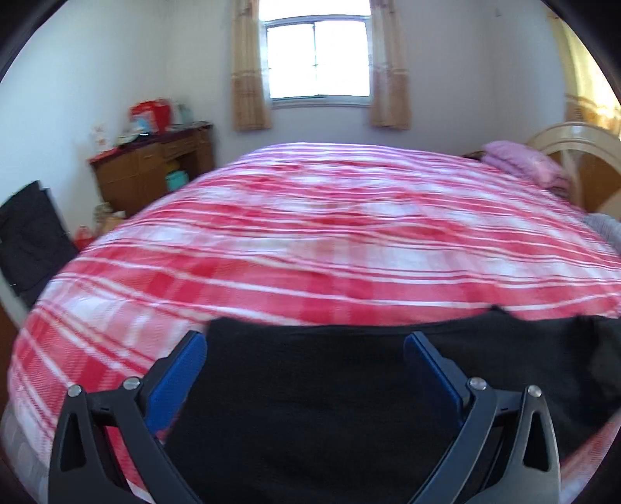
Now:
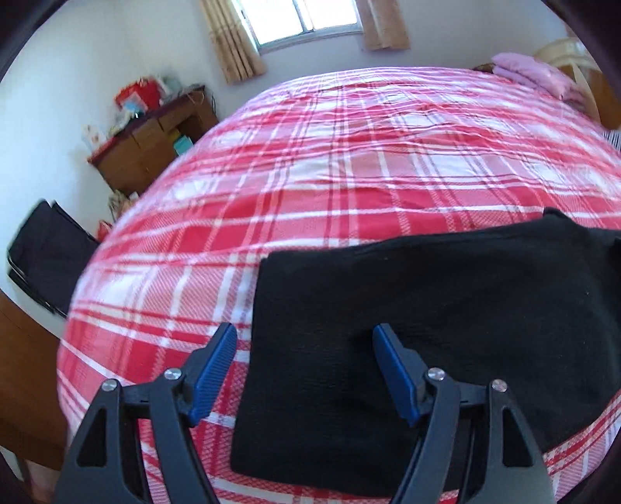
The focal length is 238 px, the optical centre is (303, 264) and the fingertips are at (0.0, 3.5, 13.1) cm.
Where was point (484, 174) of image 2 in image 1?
[436, 269]
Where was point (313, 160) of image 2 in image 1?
[280, 236]
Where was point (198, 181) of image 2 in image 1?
[176, 229]
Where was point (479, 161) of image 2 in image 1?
[436, 256]
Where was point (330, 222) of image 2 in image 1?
[278, 300]
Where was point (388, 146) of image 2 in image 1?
[352, 234]
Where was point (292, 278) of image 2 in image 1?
[232, 342]
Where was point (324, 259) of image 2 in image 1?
[260, 333]
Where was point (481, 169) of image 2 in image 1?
[435, 264]
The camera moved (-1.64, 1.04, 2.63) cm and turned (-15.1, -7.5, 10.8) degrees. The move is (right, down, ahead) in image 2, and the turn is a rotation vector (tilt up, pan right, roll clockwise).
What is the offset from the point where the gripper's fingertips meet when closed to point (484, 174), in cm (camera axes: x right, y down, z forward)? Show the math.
Match in image 1: (436, 269)
Lens distortion: too large to triangulate
Depth ≈ 18.7 cm
Right of the camera ≈ 19.5 cm
Down from the camera ≈ -9.7 cm
Offset = (right, down, depth) − fingertips = (19.5, -9.7, 18.7) − (0.0, 3.5, 13.1) = (19.5, -13.2, 5.6) cm
Would closing now pinch that exact spot? no
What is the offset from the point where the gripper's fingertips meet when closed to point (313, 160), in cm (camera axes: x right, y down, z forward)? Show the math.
Match in image 1: (280, 236)
Lens distortion: small
With the camera's turn undone = (280, 236) rotated by (15.1, 7.5, -10.8) degrees = (299, 172)
Parallax in x = 299 − 313 = -14 px
Pixels from centre = 299 − 303 = -4 px
Depth = (focal length × move right − pixels from centre × move ahead) / parallax = (238 × (-1.64) − (-4) × 2.63) / (-14) = (-390.32 − (-10.52)) / (-14) = -379.8 / (-14) = 27.1 cm
Right of the camera ≈ 1.2 cm
Down from the camera ≈ -12.7 cm
Offset = (right, down, depth) − fingertips = (1.2, -12.7, 27.1) − (0.0, 3.5, 13.1) = (1.2, -16.2, 14.0) cm
Would closing now pinch that exact spot? no
